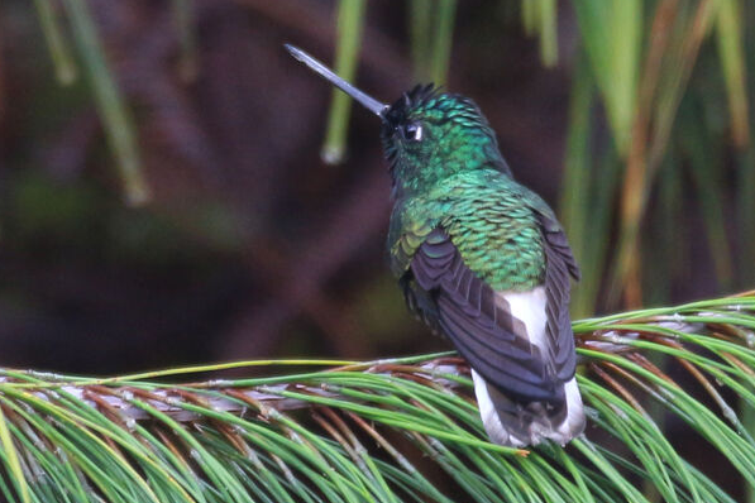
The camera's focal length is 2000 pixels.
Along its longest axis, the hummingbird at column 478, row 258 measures 4.6 in.
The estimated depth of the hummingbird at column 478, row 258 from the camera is 19.1 in.
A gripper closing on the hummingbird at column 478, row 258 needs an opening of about 1.6 in.
